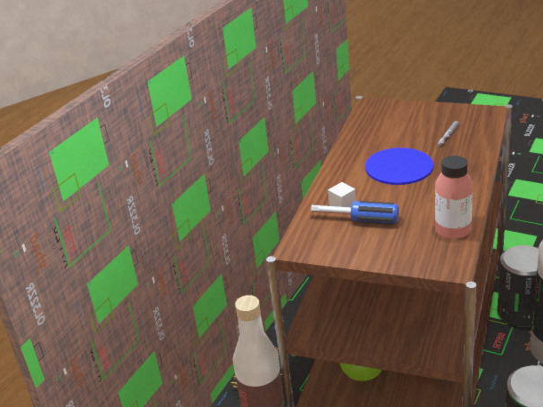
In camera coordinates, the coaster at (399, 166) has a depth of 111.9 cm.
From the viewpoint of this photo, pixel (250, 307) is 100.6 cm away.
Straight-line distance, the coaster at (399, 166) to the can at (538, 403): 35.8 cm.
Straight-line distance, pixel (272, 394) to pixel (534, 239): 62.4 cm.
The camera is separated from pixel (534, 239) by 143.7 cm.
